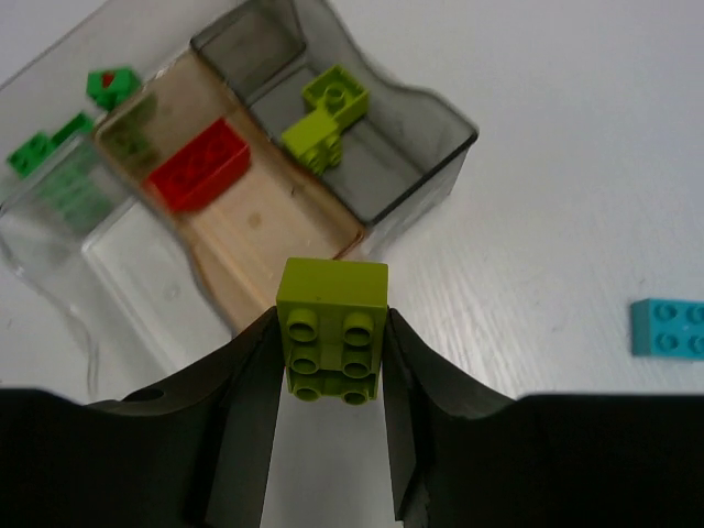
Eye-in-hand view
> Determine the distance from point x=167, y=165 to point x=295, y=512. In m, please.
about 0.229 m
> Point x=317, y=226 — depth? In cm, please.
about 28.5 cm
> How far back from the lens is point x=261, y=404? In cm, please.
about 10.7 cm
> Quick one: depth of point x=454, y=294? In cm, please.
about 26.6 cm
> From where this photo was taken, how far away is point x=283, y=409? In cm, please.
about 26.2 cm
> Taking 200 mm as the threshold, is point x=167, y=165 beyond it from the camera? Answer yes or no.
yes
